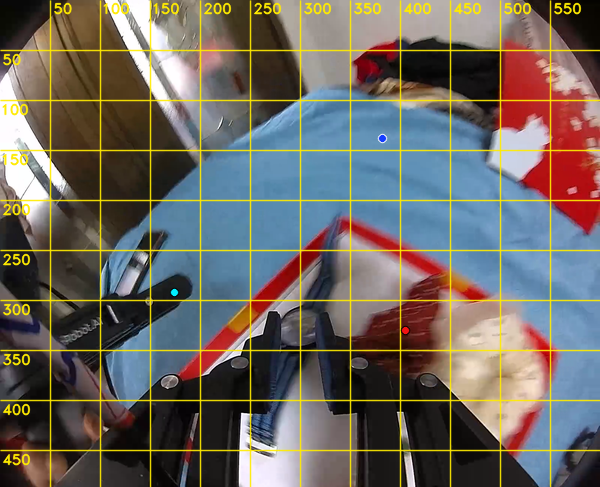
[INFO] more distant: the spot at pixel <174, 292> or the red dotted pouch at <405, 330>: The spot at pixel <174, 292>.
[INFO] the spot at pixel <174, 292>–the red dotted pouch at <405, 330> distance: 147 mm.
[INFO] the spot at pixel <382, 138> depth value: 317 mm.
